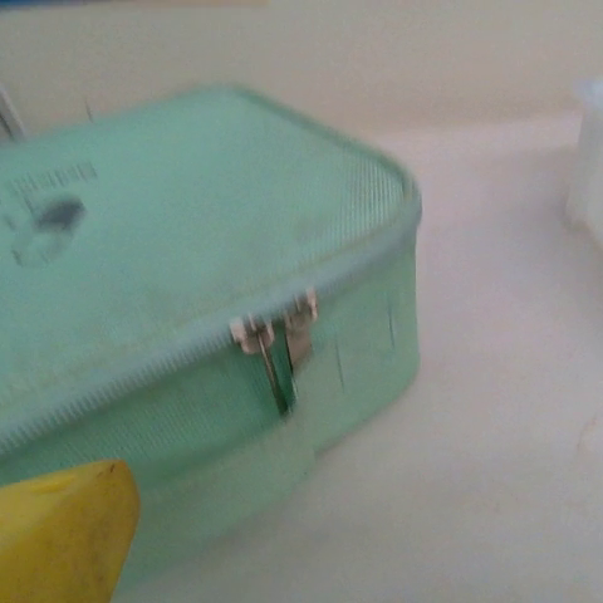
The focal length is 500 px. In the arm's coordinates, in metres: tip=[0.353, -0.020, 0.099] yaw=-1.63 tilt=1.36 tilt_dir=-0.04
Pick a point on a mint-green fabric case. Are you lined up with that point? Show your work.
Mint-green fabric case: pixel (150, 239)
Going straight down, the gripper lands: below the image
Offset right in the image ≈ -0.083 m
Offset up in the image ≈ 0.102 m
Image right, in the arm's axes = (cos(yaw), sin(yaw)) = (cos(-1.63), sin(-1.63)) = (-0.059, -0.998)
Image up, in the arm's axes = (-sin(yaw), cos(yaw)) = (0.998, -0.059)
Move = offset right × image right + offset up × image up = -0.083 × (-0.059, -0.998) + 0.102 × (0.998, -0.059) = (0.107, 0.077) m
Target = tip + move = (0.353, -0.020) + (0.107, 0.077) = (0.460, 0.057) m
Distance to move = √(0.107² + 0.077²) = 0.132 m
Lined up (within 0.02 m)? 0.132 ≥ 0.02, so no
